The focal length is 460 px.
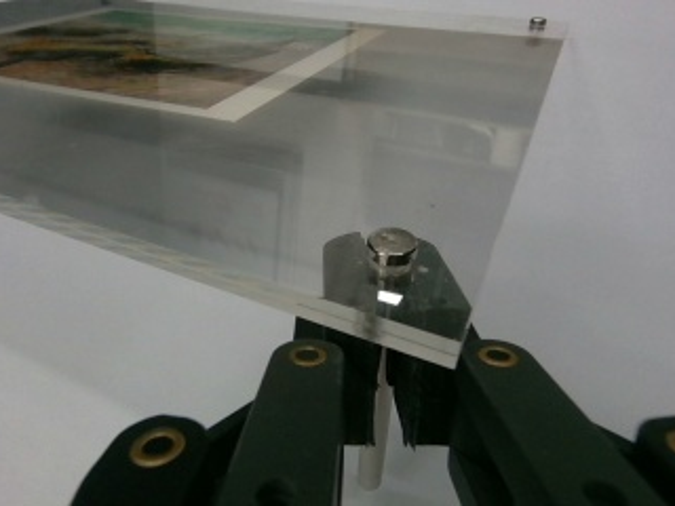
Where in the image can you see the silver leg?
(372, 448)

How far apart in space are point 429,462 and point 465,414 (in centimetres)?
3.1

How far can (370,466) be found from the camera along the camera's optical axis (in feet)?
0.324

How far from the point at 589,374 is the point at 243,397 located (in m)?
0.101

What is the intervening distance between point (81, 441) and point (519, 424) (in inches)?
5.18

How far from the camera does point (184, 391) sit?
0.467 ft

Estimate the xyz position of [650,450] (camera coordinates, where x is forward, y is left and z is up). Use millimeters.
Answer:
(57, -39, -25)

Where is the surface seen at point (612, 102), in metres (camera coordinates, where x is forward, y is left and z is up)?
(0.204, -0.123, 0.067)

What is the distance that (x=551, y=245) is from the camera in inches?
6.30

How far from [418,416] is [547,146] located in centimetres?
15.2

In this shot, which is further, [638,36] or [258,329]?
[638,36]

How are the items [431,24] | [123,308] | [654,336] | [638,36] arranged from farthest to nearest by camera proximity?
[431,24]
[638,36]
[123,308]
[654,336]

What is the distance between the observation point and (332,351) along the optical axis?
0.244ft

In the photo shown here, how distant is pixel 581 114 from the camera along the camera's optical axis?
0.660 ft

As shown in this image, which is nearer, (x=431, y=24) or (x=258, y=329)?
(x=258, y=329)

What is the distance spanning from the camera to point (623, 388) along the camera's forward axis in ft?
0.417

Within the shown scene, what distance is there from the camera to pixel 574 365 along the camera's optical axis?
133mm

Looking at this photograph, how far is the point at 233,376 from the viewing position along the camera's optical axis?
5.65 inches
